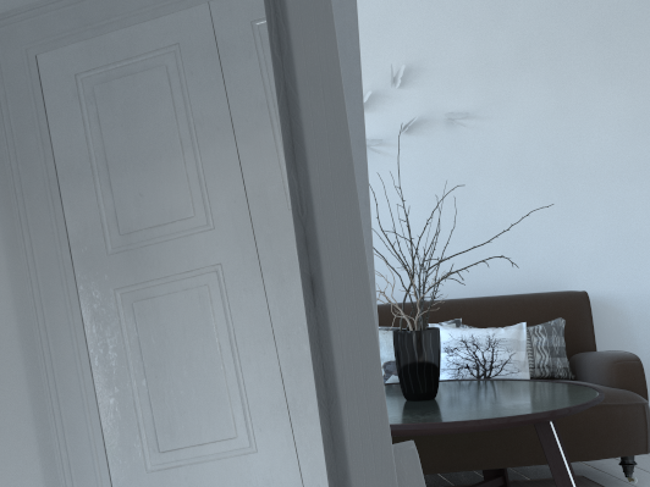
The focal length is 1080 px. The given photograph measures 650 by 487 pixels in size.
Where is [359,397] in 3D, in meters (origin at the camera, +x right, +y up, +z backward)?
(0.02, -0.09, -0.66)

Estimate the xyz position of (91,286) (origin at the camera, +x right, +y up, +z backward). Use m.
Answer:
(-0.12, -0.02, -0.56)

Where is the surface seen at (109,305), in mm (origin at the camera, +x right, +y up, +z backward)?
(-114, -33, -568)

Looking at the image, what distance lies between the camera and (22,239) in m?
0.54

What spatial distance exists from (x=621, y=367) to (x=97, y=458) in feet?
14.6

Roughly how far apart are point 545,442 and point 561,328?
141 centimetres

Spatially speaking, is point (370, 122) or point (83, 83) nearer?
point (83, 83)

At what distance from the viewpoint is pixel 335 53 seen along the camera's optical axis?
0.70 meters

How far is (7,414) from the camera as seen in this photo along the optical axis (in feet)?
1.70

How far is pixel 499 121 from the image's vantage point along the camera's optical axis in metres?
5.53

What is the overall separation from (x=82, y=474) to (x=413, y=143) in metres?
5.00

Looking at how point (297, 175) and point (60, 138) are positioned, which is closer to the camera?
point (60, 138)

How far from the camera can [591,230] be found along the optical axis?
5.58m

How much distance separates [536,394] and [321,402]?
3519 millimetres

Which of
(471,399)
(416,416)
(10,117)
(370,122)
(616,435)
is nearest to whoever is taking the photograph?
(10,117)

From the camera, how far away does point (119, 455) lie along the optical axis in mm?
557

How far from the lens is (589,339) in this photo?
208 inches

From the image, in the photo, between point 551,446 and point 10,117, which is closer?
point 10,117

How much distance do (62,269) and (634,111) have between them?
5391mm

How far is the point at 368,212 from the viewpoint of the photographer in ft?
4.25

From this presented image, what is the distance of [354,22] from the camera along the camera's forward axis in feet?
4.27

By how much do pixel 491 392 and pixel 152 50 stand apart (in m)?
3.74

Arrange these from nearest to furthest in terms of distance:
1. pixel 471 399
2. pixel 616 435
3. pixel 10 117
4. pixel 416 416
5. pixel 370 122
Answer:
pixel 10 117 < pixel 416 416 < pixel 471 399 < pixel 616 435 < pixel 370 122
